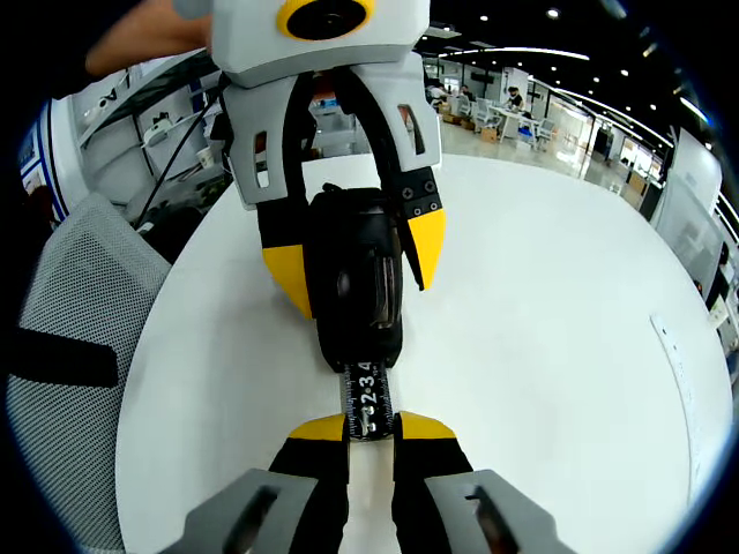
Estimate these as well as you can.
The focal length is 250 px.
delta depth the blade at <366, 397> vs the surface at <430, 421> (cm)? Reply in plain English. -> About 2.9 cm further away.
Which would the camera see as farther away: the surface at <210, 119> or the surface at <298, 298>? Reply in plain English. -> I think the surface at <210, 119>.
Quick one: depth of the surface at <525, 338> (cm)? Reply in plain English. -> 15.2 cm, roughly.
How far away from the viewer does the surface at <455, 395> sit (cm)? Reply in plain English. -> 13.2 cm or so.
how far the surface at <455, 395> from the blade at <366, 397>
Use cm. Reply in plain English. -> About 5.4 cm apart.
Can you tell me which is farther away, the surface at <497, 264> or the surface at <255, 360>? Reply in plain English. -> That's the surface at <497, 264>.
